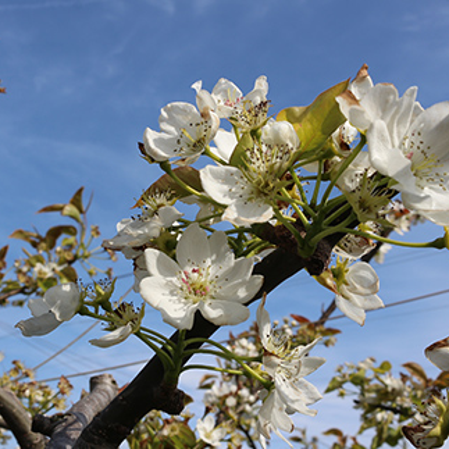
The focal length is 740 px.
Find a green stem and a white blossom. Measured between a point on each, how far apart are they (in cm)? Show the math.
Green stem: pixel (392, 241), depth: about 20.9 cm
White blossom: pixel (199, 281), depth: about 22.0 cm
Difference in the image plane: about 5.6 cm
Depth difference = 22.0 - 20.9 = 1.1 cm
Straight-line distance = sqrt(difference in the image plane^2 + depth difference^2) = sqrt(5.6^2 + 1.1^2) = 5.7 cm
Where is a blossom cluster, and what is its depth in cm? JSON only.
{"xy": [277, 209], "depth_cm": 20.8}
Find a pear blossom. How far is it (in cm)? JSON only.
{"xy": [430, 163], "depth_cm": 21.2}
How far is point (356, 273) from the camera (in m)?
0.233
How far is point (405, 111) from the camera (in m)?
0.206
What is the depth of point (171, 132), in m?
0.242
